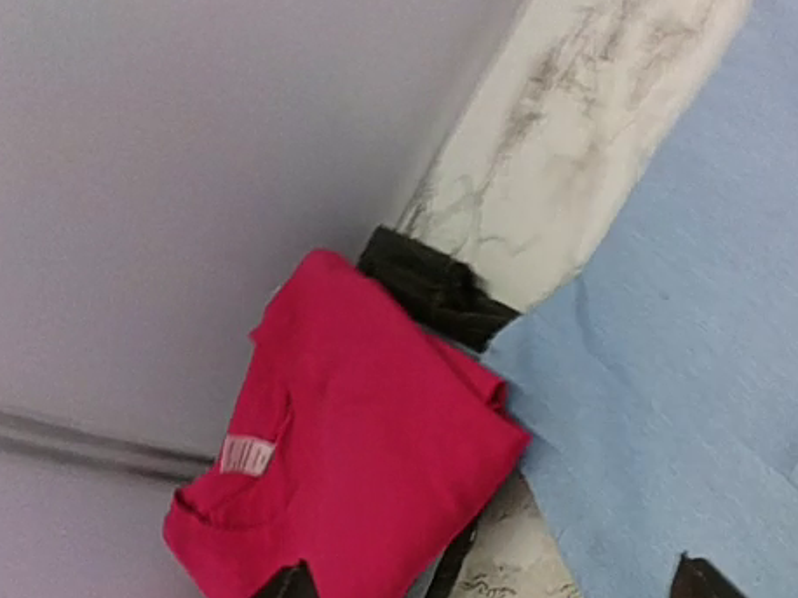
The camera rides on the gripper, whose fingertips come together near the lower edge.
**Am I, at my fingertips, closer than 10 inches to the pink T-shirt at (358, 455)?**
Yes

**Am I, at my fingertips, closer than 5 inches to the dark garment at (445, 288)?**
No

